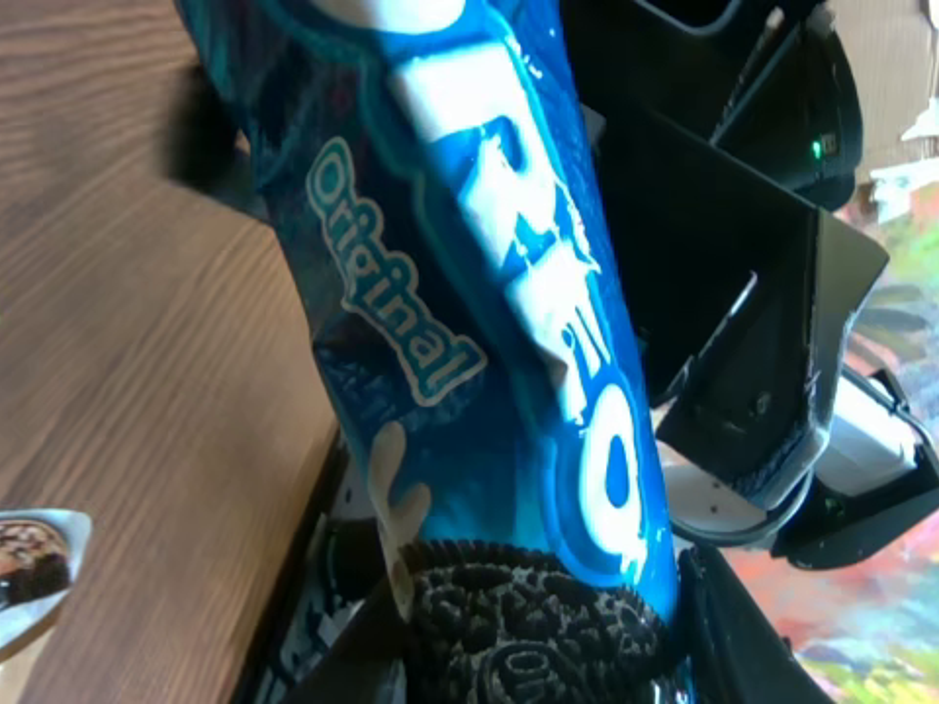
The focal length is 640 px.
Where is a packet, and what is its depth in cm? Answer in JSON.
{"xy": [402, 106], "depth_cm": 6.7}
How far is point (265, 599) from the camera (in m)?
0.453
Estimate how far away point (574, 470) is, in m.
0.069
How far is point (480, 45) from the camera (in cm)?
7.1
